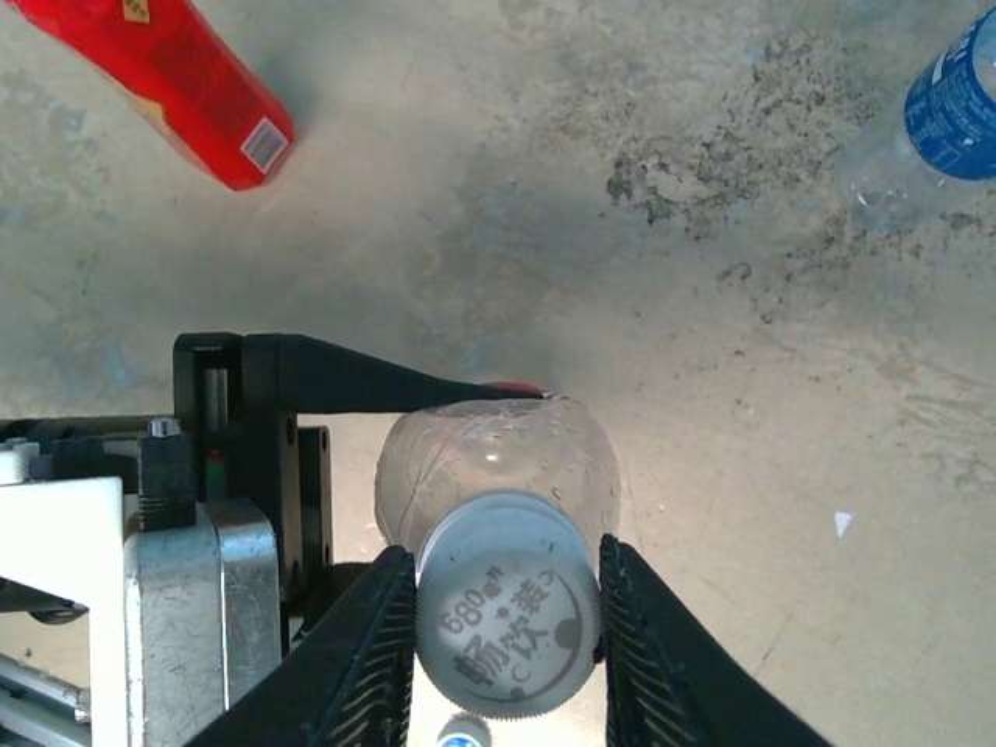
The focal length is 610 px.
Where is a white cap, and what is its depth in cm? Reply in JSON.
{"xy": [509, 607], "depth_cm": 9.5}
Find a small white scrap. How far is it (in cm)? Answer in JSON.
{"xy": [842, 517], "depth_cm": 33.4}
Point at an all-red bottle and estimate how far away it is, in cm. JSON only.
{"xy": [184, 81], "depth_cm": 29.2}
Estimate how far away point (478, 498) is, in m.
0.11
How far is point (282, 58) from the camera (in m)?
0.41
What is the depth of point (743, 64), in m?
0.38
